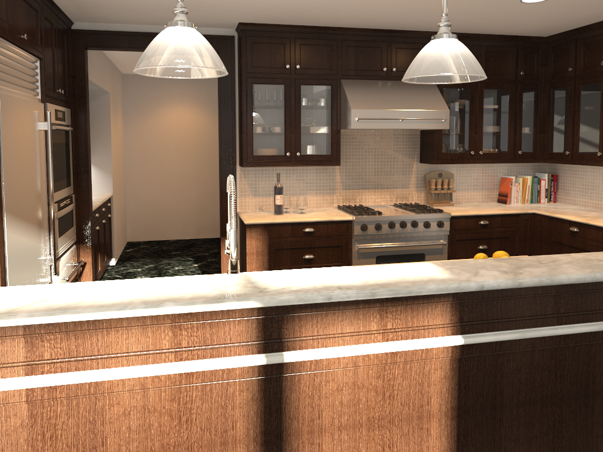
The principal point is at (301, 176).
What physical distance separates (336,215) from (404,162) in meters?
1.10

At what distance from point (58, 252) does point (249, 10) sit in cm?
231

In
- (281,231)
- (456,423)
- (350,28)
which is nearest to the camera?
(456,423)

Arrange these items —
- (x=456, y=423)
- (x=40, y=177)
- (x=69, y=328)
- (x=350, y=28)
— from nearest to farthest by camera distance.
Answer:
1. (x=69, y=328)
2. (x=456, y=423)
3. (x=40, y=177)
4. (x=350, y=28)

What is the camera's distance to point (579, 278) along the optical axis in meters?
1.86

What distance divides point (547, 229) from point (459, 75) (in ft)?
10.6

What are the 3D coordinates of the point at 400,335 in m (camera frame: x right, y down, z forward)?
(0.33, 0.53, 1.73)

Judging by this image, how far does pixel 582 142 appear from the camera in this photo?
475 centimetres

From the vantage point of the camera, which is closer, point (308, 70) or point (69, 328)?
point (69, 328)

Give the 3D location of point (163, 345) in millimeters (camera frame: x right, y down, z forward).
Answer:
(-415, 510, 1571)

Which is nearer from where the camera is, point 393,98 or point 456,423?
point 456,423

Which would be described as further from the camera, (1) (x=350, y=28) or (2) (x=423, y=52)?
(1) (x=350, y=28)

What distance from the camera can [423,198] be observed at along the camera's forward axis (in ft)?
17.5

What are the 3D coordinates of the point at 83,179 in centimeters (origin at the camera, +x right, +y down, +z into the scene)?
(-192, 3, 458)

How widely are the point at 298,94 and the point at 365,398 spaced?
3286 millimetres

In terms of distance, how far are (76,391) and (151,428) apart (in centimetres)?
25

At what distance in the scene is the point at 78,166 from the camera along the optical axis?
4.56 metres

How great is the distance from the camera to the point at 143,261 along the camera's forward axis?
22.2 ft

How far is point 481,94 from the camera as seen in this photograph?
16.6ft

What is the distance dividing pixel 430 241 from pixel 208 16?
108 inches

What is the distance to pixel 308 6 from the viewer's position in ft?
13.0

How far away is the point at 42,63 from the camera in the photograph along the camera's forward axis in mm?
3525

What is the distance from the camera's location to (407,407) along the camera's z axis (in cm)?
177
